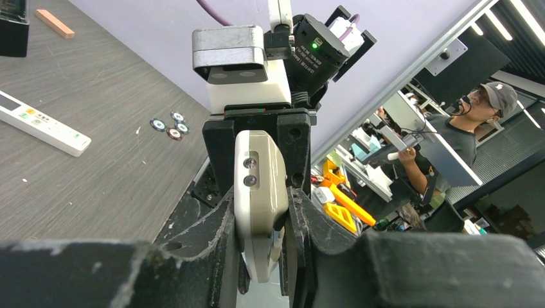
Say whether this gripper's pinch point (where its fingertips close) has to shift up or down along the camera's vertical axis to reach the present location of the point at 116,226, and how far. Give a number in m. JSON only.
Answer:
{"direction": "down", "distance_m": 0.089}

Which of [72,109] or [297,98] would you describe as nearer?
[297,98]

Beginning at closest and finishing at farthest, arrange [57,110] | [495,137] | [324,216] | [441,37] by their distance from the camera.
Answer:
1. [324,216]
2. [57,110]
3. [441,37]
4. [495,137]

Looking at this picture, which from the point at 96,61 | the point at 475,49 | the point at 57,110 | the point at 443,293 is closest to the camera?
the point at 443,293

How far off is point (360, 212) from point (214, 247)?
0.975m

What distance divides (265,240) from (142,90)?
2.290 ft

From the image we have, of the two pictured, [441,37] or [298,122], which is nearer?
[298,122]

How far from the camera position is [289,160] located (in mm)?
193

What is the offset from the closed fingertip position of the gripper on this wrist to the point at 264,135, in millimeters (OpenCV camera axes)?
(0, -26, -34)

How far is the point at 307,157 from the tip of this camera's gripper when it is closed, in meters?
0.055

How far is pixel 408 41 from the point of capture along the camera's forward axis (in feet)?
2.475

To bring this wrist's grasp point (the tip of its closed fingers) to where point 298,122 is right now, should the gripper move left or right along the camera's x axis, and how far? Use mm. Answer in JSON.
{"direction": "right", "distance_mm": 20}

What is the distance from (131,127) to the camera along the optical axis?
57.9cm

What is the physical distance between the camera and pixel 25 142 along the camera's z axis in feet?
1.336

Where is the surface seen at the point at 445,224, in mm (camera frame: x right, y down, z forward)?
(1527, 623, 2437)

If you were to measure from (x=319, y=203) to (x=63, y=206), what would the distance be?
69.8cm

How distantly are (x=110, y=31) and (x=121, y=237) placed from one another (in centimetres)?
66.6

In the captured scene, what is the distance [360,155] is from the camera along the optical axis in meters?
1.556

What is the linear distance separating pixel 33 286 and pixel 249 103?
18.4 cm

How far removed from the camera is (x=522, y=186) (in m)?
3.869

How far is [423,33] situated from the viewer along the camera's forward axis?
742 millimetres

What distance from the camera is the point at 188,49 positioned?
0.805m

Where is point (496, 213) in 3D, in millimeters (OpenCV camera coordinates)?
(3220, 854, 3948)

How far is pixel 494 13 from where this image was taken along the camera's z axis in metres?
3.556

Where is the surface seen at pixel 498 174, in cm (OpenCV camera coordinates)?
(358.5, 32.0, 435.9)

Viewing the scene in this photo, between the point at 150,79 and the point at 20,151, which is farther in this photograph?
the point at 150,79

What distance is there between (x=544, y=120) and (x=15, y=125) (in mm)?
5826
